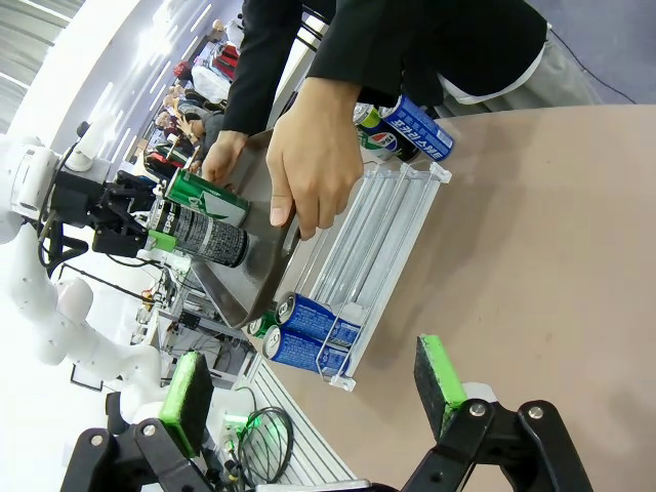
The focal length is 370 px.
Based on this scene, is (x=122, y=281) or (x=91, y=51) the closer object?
(x=122, y=281)

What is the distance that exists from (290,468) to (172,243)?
665mm

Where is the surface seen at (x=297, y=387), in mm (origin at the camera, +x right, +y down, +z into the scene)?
(-58, 253, 666)

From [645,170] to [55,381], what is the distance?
10.484 ft

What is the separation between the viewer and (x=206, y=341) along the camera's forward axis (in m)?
3.06

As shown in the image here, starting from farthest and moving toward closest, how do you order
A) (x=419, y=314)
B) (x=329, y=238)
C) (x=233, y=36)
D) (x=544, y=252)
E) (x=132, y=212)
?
(x=233, y=36), (x=329, y=238), (x=419, y=314), (x=132, y=212), (x=544, y=252)

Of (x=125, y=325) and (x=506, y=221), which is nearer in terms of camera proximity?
(x=506, y=221)

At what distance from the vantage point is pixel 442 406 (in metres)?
0.10

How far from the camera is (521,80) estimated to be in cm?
58.7

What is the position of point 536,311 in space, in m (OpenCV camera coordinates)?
(0.232, 0.064, 0.366)

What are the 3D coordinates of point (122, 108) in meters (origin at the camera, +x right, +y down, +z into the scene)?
(-2.292, -1.616, 3.468)

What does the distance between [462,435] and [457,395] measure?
0.064 ft

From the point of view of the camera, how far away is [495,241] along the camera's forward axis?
450 millimetres

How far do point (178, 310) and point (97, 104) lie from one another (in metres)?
2.57

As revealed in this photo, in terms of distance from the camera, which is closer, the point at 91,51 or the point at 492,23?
the point at 492,23

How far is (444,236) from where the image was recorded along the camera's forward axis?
530mm

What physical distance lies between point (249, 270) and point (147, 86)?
417.3 centimetres

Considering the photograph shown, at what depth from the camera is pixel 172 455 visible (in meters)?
0.08

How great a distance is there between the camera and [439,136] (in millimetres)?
569

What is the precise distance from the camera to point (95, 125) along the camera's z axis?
33.2cm

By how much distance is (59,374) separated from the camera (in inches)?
85.57

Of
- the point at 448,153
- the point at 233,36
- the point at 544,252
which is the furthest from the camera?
the point at 233,36

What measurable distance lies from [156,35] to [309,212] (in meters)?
4.39
